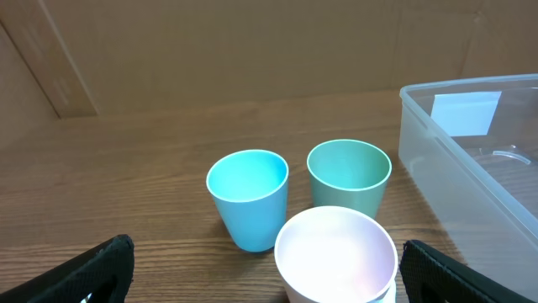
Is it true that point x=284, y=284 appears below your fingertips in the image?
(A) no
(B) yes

(B)

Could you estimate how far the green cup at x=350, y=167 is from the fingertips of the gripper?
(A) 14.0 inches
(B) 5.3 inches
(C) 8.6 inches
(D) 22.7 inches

(C)

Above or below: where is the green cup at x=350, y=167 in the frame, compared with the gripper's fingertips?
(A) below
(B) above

(B)

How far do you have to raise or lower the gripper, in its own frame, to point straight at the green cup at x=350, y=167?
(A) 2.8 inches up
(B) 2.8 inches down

(B)

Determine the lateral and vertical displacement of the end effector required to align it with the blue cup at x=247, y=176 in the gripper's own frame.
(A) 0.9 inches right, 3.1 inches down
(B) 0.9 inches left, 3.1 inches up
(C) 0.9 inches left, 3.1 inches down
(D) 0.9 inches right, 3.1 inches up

(C)

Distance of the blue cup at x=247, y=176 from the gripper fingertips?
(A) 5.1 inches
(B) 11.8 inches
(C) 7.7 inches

(C)

